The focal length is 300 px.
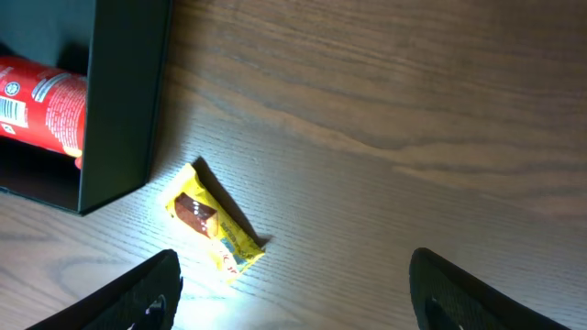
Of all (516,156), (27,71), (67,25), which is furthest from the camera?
(67,25)

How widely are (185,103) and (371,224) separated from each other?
0.665 feet

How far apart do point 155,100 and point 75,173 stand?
10.5cm

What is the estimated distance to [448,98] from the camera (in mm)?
243

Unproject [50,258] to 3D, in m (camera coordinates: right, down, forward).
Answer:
(-0.267, 0.105, 0.328)

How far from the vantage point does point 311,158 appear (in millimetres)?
267

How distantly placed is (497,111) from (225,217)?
249 mm

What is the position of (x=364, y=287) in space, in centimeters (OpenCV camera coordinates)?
(7.1, 12.0, 28.7)

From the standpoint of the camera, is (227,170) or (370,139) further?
(227,170)

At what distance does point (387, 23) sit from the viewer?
23.7cm

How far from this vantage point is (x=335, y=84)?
252 millimetres

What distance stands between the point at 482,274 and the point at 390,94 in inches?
7.30

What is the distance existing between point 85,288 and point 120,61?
0.266 meters

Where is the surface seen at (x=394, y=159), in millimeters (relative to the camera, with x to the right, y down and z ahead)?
(90, -3, 259)

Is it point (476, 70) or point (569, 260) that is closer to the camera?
point (476, 70)

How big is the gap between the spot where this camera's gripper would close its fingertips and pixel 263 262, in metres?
0.212

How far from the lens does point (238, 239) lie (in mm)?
276

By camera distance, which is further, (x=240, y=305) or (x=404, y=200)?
(x=240, y=305)

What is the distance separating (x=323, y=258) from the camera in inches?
11.27

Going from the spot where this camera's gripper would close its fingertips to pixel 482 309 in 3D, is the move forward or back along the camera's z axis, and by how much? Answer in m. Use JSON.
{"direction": "back", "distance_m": 0.035}

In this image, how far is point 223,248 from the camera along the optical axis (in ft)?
0.893

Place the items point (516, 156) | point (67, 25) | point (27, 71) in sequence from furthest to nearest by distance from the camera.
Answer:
point (67, 25) → point (516, 156) → point (27, 71)

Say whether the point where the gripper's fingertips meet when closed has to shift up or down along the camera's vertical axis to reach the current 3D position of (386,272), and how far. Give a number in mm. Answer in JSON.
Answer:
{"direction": "down", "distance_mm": 69}

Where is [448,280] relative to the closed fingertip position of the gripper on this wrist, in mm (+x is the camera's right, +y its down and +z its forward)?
(39, -6, -22)

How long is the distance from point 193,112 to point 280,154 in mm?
88

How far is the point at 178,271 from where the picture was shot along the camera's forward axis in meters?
0.095

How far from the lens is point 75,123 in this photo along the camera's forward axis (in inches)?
8.25
